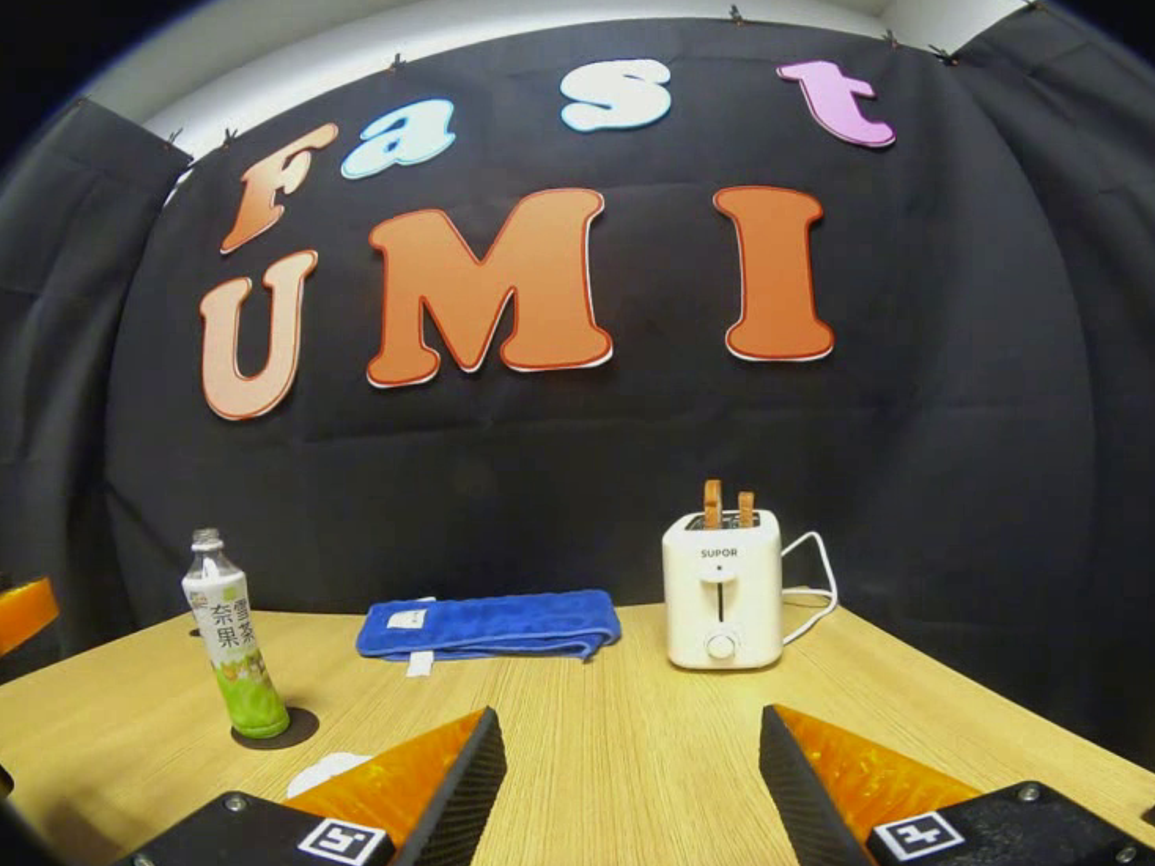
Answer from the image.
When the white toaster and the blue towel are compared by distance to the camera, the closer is the white toaster.
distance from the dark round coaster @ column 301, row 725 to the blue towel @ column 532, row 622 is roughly 13.3 inches
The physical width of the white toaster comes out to 4.6 inches.
